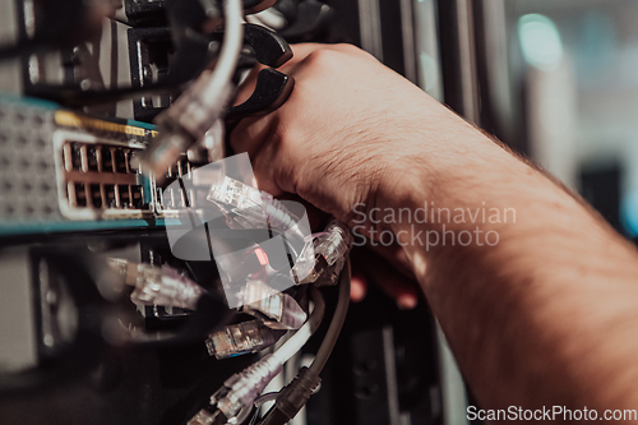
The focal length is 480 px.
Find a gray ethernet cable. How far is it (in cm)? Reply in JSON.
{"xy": [158, 285], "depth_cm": 20.1}
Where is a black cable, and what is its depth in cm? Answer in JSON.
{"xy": [311, 373], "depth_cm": 24.7}
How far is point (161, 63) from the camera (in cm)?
25.7
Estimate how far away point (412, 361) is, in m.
0.36
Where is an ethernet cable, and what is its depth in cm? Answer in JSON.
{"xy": [249, 204], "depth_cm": 24.1}
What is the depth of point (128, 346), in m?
0.24
